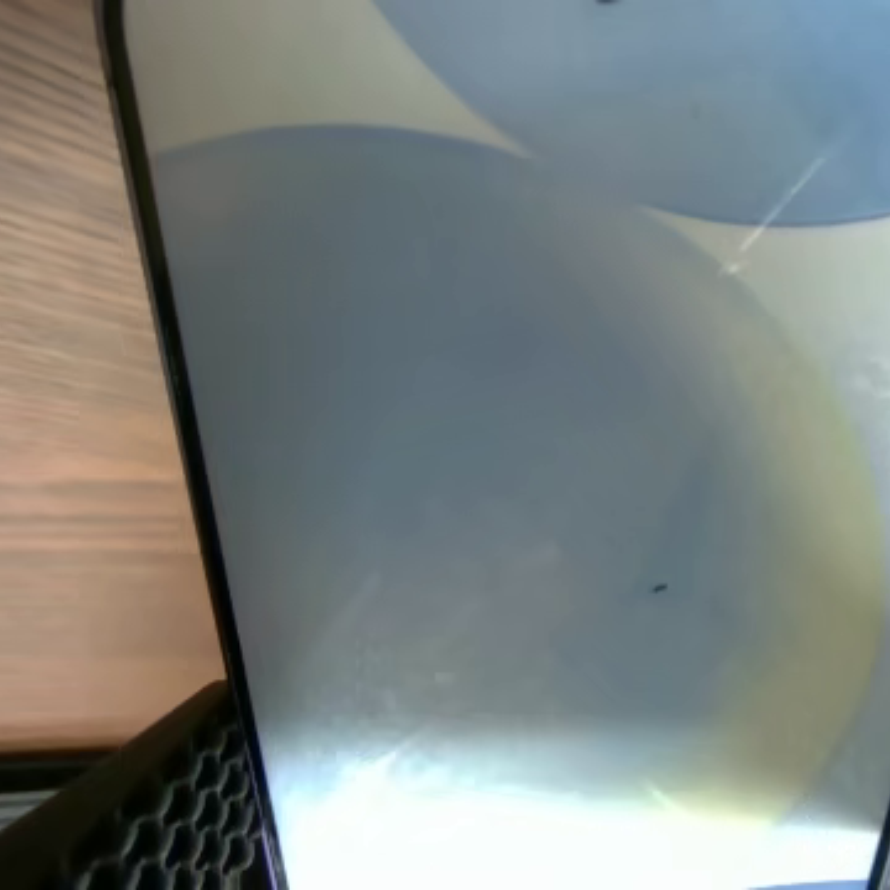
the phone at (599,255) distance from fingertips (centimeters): 6
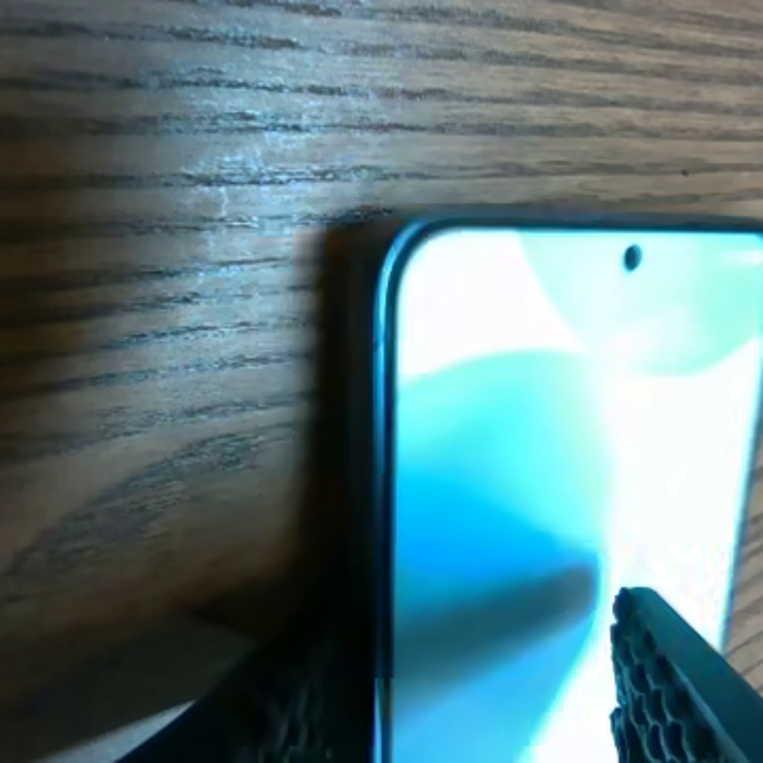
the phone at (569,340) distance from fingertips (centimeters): 4
